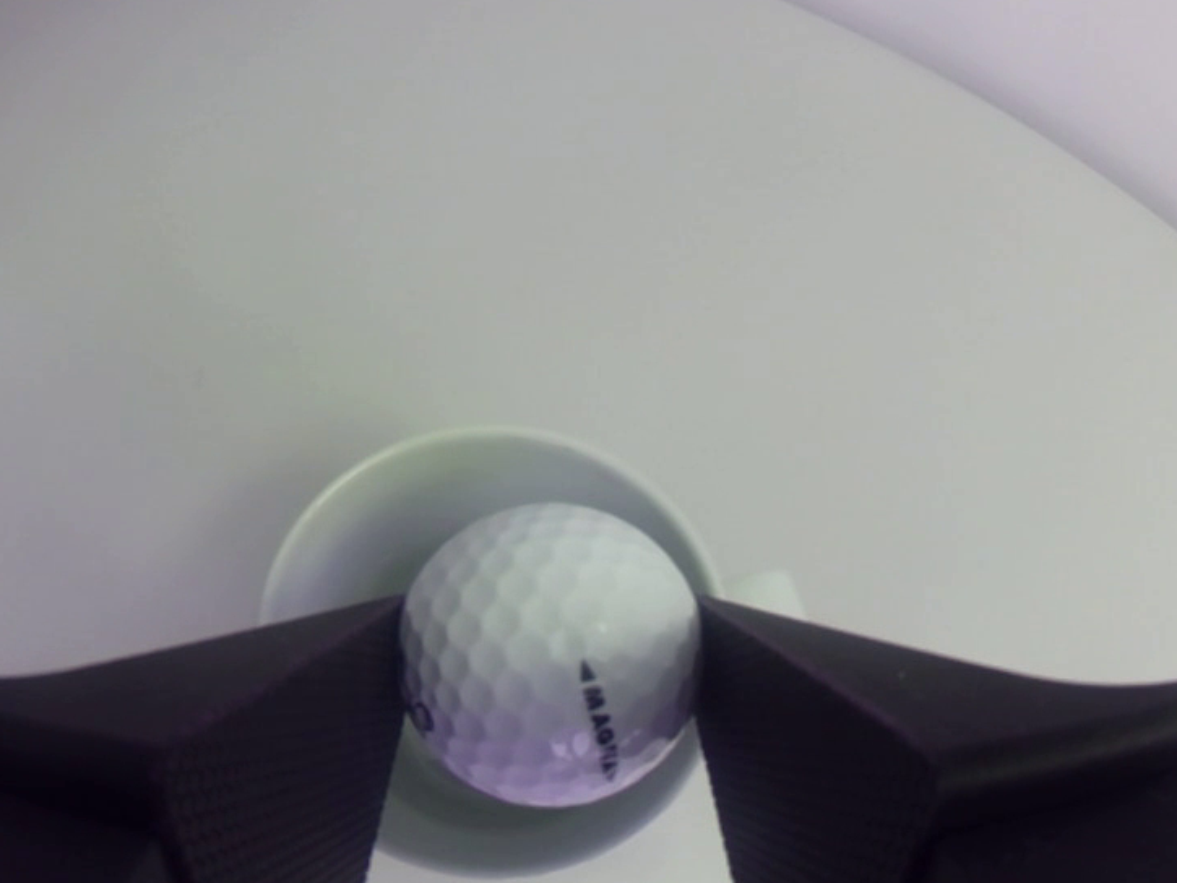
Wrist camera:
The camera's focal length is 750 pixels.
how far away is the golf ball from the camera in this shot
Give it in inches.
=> 4.4 inches.
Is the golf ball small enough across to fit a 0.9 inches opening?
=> No.
